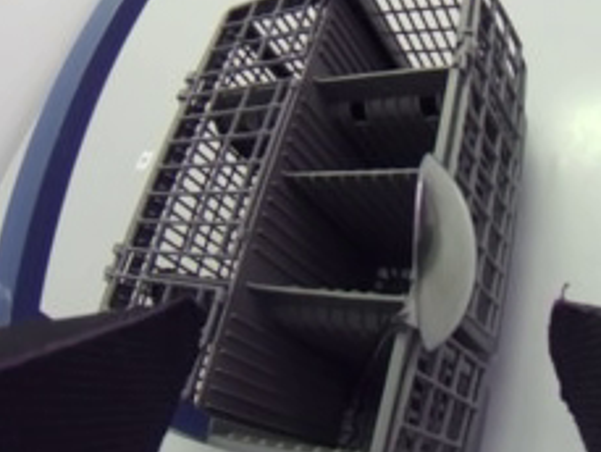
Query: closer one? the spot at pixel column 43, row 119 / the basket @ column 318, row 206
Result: the spot at pixel column 43, row 119
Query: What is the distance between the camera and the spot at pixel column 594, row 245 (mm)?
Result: around 276 millimetres
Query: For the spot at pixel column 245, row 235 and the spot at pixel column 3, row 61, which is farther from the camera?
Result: the spot at pixel column 3, row 61
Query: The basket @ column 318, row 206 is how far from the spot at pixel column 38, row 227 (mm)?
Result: around 142 millimetres
